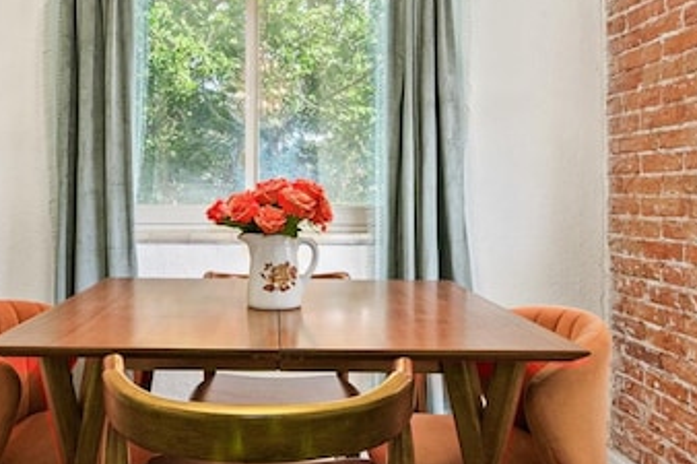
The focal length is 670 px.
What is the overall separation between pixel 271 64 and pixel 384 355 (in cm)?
178

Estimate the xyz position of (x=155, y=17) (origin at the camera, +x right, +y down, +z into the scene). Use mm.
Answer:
(-812, -904, 2684)

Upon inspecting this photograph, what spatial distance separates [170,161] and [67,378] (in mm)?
1557

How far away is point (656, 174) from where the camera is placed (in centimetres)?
250

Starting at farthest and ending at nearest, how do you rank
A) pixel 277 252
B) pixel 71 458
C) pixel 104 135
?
1. pixel 104 135
2. pixel 277 252
3. pixel 71 458

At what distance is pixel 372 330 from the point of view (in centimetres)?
150

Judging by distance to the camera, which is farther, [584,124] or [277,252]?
[584,124]

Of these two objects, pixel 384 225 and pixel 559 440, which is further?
pixel 384 225

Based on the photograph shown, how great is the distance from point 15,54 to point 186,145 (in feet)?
2.67

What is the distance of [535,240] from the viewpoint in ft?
9.62

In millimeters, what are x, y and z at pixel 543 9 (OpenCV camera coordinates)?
(795, -928, 2852)

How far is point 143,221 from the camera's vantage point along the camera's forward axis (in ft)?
9.05

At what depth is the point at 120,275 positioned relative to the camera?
258cm

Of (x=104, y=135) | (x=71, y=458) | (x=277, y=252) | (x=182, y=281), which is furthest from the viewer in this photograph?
(x=104, y=135)

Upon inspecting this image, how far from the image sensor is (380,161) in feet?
8.96

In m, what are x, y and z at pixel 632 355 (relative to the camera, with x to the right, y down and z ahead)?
(1.01, 0.43, 2.69)

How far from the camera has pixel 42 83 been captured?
2608 millimetres

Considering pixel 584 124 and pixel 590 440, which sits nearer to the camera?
pixel 590 440

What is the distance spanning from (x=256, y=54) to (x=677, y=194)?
5.33 feet

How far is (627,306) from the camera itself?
2.72 m

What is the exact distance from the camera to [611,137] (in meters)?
2.83

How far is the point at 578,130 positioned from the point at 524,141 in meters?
0.22

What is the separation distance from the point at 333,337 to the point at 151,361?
14.6 inches
